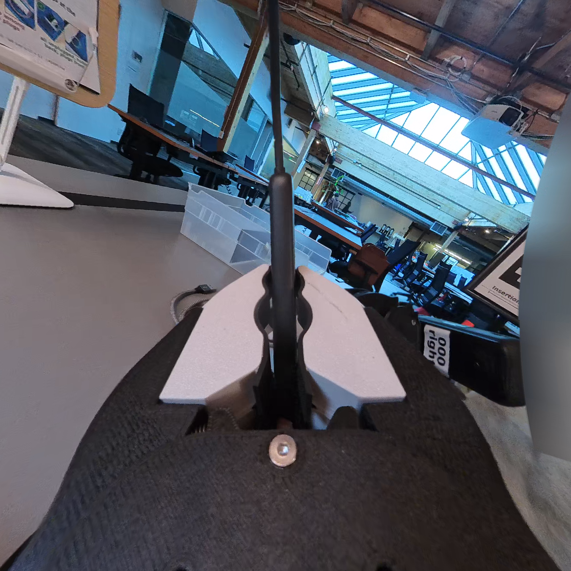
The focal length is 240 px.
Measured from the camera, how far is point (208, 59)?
4.696 meters

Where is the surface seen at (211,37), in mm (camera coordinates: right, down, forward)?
(-1379, -4584, 4436)

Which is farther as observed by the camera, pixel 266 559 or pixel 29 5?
pixel 29 5

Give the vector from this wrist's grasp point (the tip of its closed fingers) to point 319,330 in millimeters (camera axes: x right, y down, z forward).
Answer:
(13, 25, -59)

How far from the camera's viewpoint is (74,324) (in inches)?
8.06

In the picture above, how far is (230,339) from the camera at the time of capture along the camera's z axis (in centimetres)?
8.1

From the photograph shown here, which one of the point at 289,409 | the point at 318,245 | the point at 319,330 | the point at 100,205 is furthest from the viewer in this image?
the point at 318,245

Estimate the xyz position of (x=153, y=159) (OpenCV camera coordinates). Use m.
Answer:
(-1.373, -1.305, 2.489)

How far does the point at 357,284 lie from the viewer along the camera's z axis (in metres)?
2.239

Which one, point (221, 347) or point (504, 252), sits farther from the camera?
point (504, 252)

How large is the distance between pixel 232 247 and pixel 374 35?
190.76 inches

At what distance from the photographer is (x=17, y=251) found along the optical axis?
244 mm

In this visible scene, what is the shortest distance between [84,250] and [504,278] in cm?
99.3

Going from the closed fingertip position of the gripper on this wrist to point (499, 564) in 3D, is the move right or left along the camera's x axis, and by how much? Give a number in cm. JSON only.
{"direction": "right", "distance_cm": 3.3}

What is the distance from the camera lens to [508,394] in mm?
151

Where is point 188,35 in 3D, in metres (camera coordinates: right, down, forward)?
(-1.692, -4.378, 4.201)

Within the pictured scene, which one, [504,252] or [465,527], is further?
[504,252]

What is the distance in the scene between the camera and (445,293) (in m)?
3.798

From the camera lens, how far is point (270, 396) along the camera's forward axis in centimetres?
10.9

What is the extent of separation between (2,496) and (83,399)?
2.12 inches

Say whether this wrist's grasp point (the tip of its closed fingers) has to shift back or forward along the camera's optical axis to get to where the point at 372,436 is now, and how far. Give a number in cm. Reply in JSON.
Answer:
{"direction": "back", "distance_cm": 9.2}

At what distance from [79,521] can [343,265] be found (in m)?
2.375

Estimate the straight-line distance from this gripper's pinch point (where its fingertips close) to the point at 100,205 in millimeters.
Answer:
462

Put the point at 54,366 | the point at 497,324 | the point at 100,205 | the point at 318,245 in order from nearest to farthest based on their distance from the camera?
the point at 54,366
the point at 100,205
the point at 318,245
the point at 497,324

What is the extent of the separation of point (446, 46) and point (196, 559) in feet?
16.301

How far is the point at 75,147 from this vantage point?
3.230 metres
